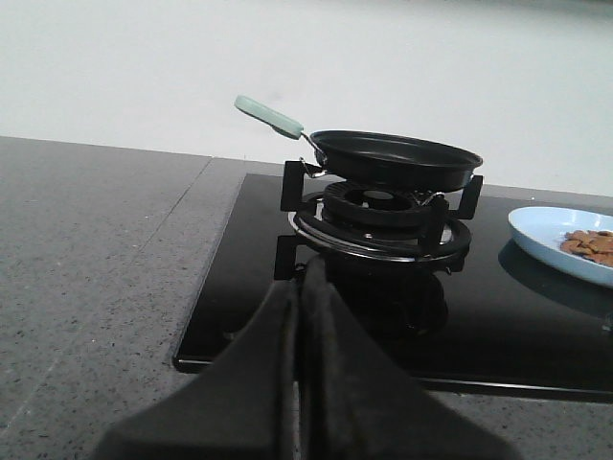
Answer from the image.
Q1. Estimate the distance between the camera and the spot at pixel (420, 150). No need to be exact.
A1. 52 centimeters

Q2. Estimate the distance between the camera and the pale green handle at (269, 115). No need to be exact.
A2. 38 centimeters

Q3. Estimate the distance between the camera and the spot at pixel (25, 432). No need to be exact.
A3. 20 centimeters

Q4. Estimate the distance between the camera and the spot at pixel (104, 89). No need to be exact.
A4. 69 centimeters

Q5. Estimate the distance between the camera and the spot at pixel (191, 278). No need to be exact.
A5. 35 centimeters

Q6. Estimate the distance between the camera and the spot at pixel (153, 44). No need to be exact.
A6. 67 centimeters

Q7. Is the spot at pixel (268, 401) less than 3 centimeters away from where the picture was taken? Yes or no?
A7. no

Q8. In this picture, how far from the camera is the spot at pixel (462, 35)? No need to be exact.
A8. 68 centimeters

